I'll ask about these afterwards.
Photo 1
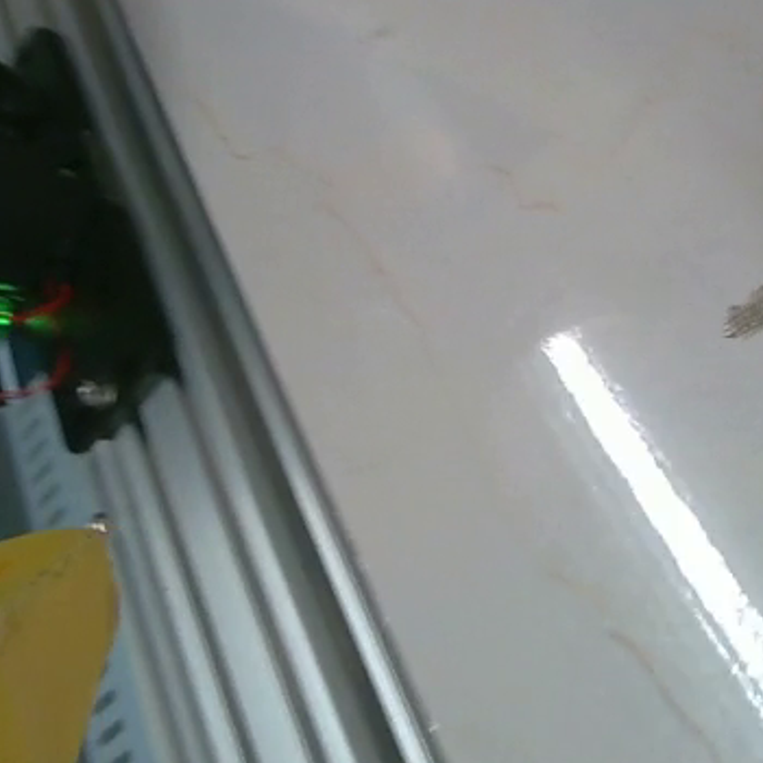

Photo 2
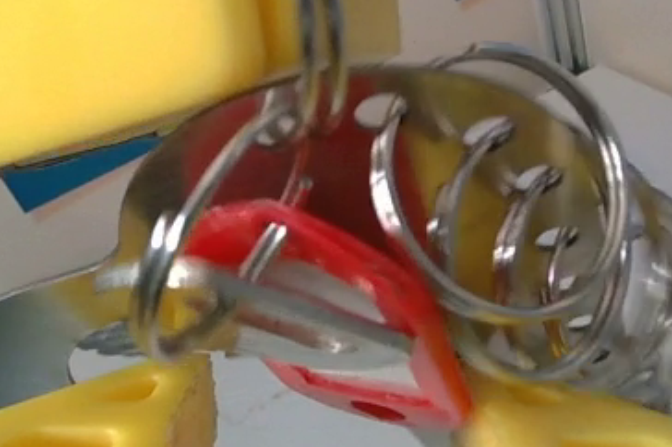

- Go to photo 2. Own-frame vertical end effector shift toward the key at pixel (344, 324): up
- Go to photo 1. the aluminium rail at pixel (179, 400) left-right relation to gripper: left
